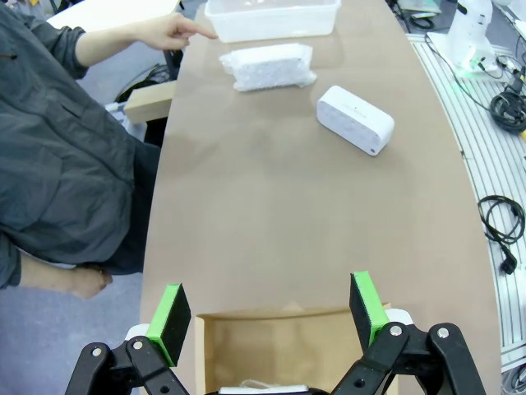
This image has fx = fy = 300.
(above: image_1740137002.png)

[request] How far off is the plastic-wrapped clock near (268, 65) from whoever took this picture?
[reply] Looks like 55.1 centimeters.
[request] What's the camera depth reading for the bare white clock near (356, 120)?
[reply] Close to 46.7 centimeters.
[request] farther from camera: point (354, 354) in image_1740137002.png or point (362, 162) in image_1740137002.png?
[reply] Point (362, 162) in image_1740137002.png sits farther back.
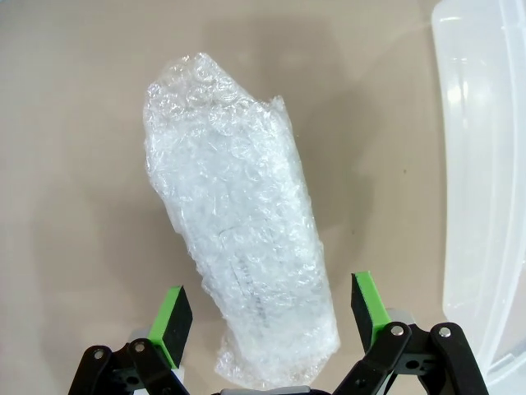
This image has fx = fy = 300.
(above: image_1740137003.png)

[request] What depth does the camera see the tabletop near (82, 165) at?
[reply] Depth: 17.5 centimeters.
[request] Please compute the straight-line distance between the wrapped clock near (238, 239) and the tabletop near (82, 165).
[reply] I get 13.3 centimeters.
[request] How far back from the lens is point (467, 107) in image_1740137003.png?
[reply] The camera is 19.4 centimeters from point (467, 107) in image_1740137003.png.
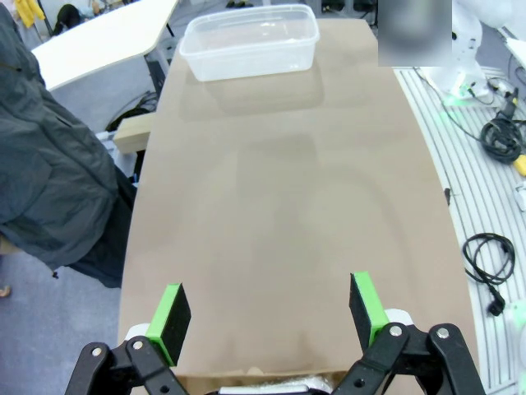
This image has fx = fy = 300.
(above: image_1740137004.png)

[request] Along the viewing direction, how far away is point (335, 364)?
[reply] Depth: 38.7 centimeters.
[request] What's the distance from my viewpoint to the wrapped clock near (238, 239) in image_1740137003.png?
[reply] Approximately 11.5 centimeters.
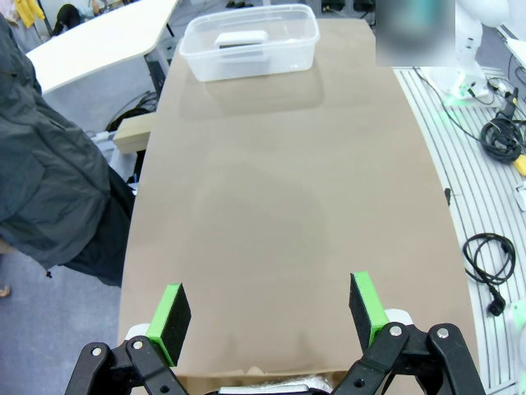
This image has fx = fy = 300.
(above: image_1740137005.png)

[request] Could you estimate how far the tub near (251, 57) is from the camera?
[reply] 62.8 centimeters or so.
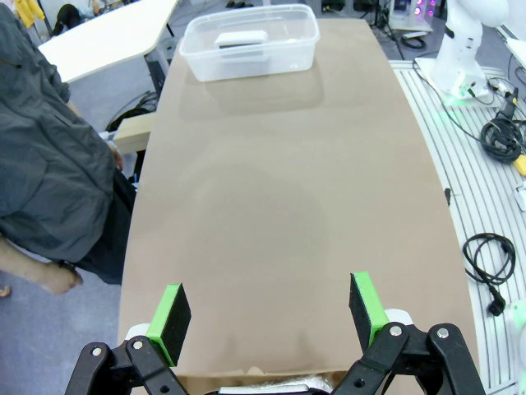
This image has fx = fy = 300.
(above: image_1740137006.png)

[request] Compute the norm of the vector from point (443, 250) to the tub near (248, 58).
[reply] Roughly 56.8 centimeters in a straight line.
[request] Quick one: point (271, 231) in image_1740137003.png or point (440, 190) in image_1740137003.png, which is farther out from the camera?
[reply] Looks like point (440, 190) in image_1740137003.png.
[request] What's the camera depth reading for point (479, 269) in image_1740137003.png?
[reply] About 24.9 centimeters.
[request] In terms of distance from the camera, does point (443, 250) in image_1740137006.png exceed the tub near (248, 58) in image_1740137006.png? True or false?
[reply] false
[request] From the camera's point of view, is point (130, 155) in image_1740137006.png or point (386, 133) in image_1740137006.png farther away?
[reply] Point (130, 155) in image_1740137006.png sits farther back.
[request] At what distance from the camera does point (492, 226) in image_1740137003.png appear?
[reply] The camera is 23.4 centimeters from point (492, 226) in image_1740137003.png.
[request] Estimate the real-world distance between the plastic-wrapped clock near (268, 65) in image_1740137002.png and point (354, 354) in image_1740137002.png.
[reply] Around 53.1 centimeters.
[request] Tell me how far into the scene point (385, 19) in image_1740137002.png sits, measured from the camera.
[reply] Roughly 69.3 centimeters from the viewpoint.
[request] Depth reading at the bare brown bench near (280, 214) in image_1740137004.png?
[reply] 51.3 centimeters.
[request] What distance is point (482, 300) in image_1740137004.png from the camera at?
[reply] Point (482, 300) in image_1740137004.png sits about 50.3 centimeters away.
